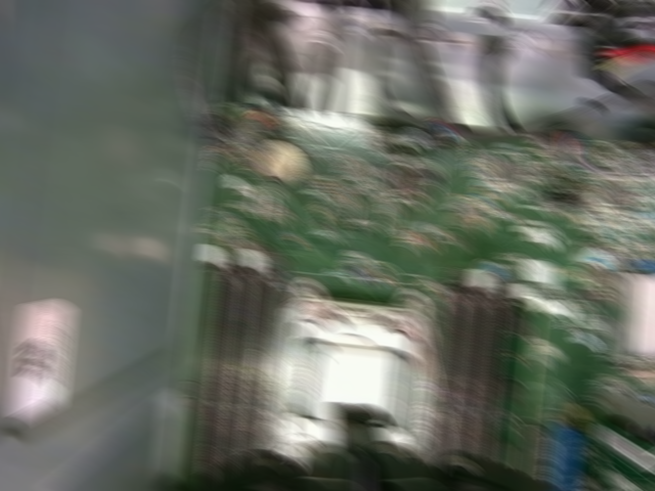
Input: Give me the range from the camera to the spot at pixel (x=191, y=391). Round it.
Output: about 22 centimetres
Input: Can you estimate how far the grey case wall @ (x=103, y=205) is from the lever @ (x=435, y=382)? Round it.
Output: about 18 centimetres
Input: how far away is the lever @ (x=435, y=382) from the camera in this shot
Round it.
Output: about 21 centimetres
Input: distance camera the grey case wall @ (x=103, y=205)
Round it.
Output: about 13 centimetres
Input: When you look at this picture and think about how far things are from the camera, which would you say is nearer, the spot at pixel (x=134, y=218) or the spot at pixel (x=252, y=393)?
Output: the spot at pixel (x=134, y=218)
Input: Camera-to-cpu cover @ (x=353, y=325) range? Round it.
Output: about 21 centimetres
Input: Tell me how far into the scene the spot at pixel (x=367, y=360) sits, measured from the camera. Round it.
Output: about 21 centimetres
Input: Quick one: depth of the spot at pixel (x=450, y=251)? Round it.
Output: about 22 centimetres
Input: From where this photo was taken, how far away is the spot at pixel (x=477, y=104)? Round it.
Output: about 23 centimetres
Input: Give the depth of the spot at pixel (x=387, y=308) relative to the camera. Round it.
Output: about 21 centimetres
